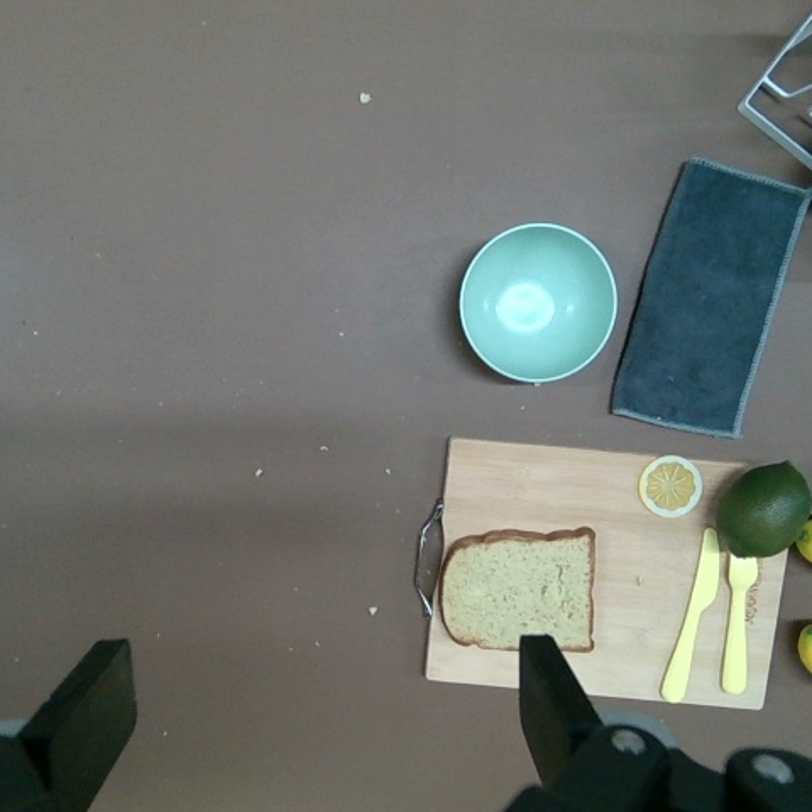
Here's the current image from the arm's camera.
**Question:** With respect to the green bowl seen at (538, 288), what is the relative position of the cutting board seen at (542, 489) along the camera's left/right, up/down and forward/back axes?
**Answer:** 0.3 in to the right, 7.2 in down and 0.7 in forward

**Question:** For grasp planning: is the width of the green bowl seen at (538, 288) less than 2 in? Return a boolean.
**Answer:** false

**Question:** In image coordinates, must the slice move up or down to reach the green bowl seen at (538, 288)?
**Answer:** up

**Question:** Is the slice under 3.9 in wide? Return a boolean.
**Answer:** false

